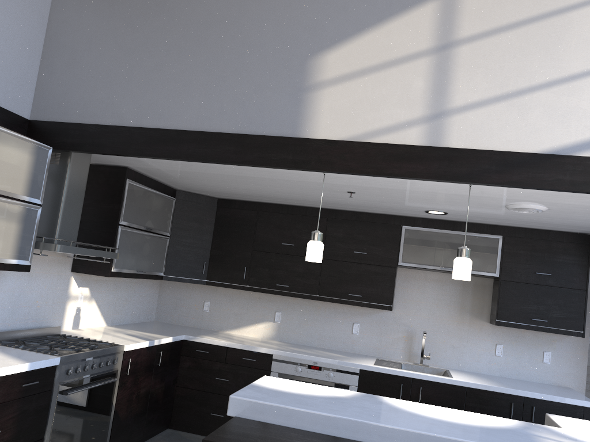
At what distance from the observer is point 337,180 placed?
3660mm

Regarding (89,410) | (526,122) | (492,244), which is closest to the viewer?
(526,122)

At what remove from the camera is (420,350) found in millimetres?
5022

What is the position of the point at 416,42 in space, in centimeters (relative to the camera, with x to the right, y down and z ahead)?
(72, -111, 303)

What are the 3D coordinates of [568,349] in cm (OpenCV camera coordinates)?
(254, 112, 474)

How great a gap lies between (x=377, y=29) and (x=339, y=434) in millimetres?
2296

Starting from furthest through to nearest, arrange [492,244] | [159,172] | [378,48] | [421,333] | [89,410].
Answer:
[421,333], [492,244], [159,172], [89,410], [378,48]

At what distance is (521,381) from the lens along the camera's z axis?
4.72 m

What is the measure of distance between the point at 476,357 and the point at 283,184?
2.56 metres

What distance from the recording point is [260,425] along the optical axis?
2314mm

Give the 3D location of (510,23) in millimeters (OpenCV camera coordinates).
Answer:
(1234, -1177, 2929)

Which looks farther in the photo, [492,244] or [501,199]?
[492,244]

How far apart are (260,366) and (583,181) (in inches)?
121

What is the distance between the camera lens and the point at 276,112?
125 inches

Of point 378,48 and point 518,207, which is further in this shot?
point 518,207

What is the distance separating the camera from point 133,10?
3484 millimetres

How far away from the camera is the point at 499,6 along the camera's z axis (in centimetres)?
295

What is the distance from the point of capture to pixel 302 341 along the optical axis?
5.28 meters

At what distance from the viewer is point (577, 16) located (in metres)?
2.85

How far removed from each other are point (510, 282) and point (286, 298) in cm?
219

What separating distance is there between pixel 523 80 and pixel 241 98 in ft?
5.45

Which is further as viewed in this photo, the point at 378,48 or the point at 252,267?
the point at 252,267

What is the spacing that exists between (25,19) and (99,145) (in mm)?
996
